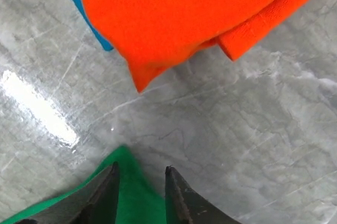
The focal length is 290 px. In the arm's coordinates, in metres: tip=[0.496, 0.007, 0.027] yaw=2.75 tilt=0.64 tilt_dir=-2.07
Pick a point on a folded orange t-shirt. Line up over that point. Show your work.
Folded orange t-shirt: at (192, 10)
Going straight down, the gripper lands at: (141, 165)
Gap right in the picture ≈ 0.017 m
Gap up in the picture ≈ 0.072 m
Picture right, in the arm's axes = (cos(yaw), sin(yaw)) = (cos(2.75), sin(2.75)) = (-0.924, 0.382)
Picture up, in the arm's axes = (-sin(yaw), cos(yaw)) = (-0.382, -0.924)
Move = gap right * picture right + gap up * picture up = 0.017 * (-0.924, 0.382) + 0.072 * (-0.382, -0.924) = (-0.043, -0.060) m
New position = tip + move = (0.496, 0.007) + (-0.043, -0.060) = (0.453, -0.053) m
Distance to move = sqrt((-0.043)^2 + (-0.060)^2) = 0.074 m
Lined up to begin with (within 0.02 m)? 0.074 >= 0.02, so no
